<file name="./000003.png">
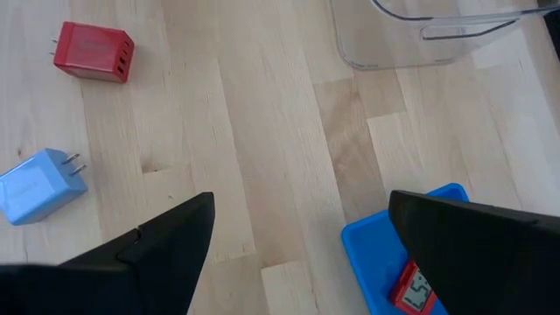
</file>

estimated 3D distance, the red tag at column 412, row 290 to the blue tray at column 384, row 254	0.039 m
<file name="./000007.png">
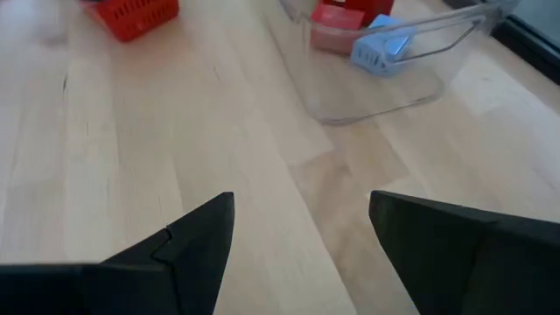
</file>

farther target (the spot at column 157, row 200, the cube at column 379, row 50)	the cube at column 379, row 50
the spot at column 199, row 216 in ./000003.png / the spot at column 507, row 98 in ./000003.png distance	0.369 m
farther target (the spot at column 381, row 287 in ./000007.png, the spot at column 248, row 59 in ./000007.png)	the spot at column 248, row 59 in ./000007.png
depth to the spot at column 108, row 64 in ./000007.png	0.335 m
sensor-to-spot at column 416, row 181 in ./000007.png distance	0.236 m
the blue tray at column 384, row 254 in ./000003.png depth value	0.282 m
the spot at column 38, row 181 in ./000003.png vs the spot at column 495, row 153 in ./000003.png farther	the spot at column 495, row 153 in ./000003.png
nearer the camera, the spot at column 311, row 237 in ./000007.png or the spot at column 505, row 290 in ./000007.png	the spot at column 505, row 290 in ./000007.png
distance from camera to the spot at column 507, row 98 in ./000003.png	0.315 m
